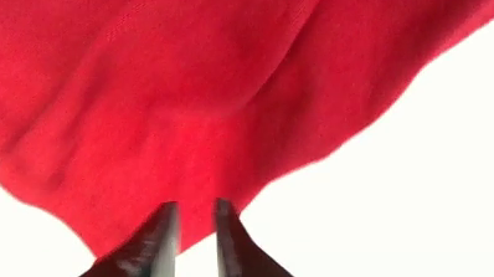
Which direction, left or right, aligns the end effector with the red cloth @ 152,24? Left.
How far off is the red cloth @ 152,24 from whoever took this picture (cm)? 17.1 cm.
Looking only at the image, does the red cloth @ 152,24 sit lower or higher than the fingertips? Higher.
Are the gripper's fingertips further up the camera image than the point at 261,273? Yes.
